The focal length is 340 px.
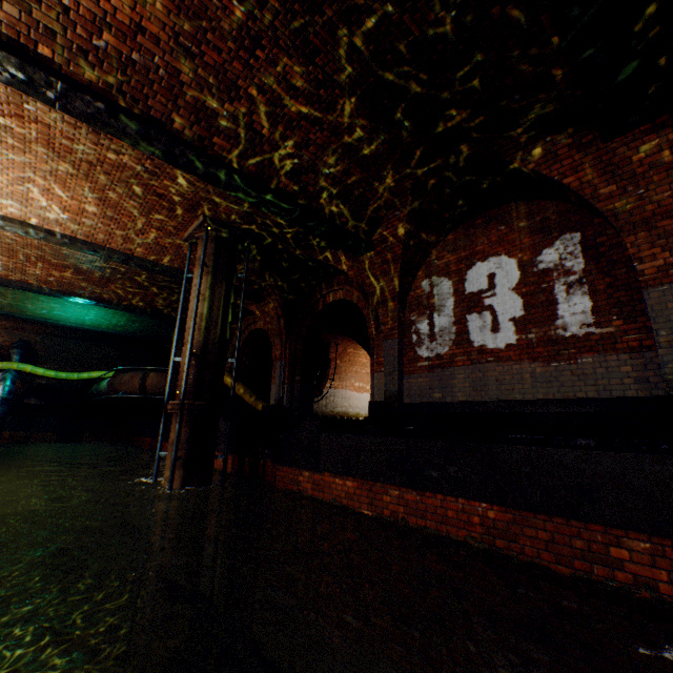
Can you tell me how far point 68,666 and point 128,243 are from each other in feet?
32.1

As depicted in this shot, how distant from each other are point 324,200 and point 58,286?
10.7m

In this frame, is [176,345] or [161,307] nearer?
[176,345]

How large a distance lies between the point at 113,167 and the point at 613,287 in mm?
9077

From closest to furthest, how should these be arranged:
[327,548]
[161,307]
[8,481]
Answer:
[327,548]
[161,307]
[8,481]

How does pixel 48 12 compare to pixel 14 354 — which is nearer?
pixel 48 12

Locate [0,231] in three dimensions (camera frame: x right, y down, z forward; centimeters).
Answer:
(-867, -270, 869)

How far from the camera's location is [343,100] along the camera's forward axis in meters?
4.94

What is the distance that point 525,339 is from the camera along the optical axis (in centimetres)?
628

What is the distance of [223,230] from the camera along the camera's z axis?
8.20 m

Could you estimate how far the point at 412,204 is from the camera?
700cm

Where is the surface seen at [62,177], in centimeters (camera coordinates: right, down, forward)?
(-548, -318, 673)

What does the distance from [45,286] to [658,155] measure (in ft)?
53.1

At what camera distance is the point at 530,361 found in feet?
20.1

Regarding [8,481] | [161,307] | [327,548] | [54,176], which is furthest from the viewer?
[8,481]

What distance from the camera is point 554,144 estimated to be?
5.23 metres

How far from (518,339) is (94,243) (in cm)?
1016

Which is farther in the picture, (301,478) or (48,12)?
(301,478)

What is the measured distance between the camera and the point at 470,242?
7.52 m

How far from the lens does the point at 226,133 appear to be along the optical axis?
530 cm

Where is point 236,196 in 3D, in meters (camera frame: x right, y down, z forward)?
(-1.90, -2.66, 6.38)

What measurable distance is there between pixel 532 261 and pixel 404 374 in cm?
361

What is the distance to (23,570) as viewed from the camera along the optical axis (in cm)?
1216
